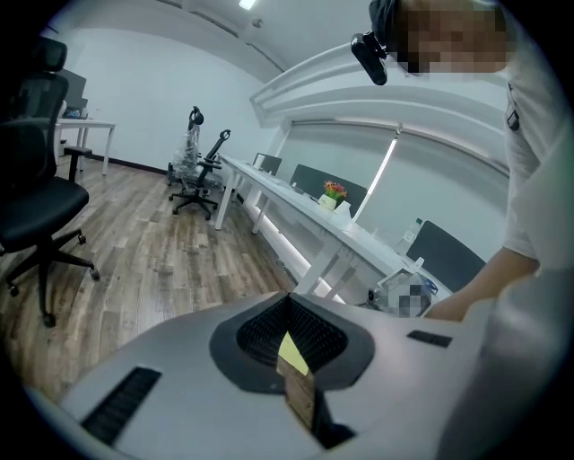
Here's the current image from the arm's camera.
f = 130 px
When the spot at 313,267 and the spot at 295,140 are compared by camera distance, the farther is the spot at 295,140.
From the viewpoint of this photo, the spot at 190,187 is 1.28 m away.
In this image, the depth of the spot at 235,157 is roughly 2.57 m.
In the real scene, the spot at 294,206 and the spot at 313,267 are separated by 0.24 m, point to point.
